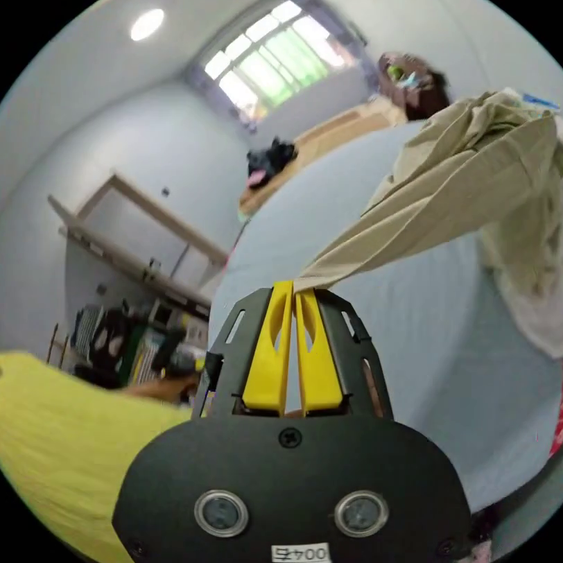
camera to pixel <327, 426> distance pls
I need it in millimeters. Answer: 44 mm
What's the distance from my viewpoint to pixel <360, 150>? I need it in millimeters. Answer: 832 mm
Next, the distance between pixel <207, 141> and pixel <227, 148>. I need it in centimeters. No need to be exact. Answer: 47 cm
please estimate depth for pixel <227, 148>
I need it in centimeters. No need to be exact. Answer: 352 cm
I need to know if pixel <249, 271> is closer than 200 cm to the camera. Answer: yes
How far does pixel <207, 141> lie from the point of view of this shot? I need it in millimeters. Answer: 3184 mm
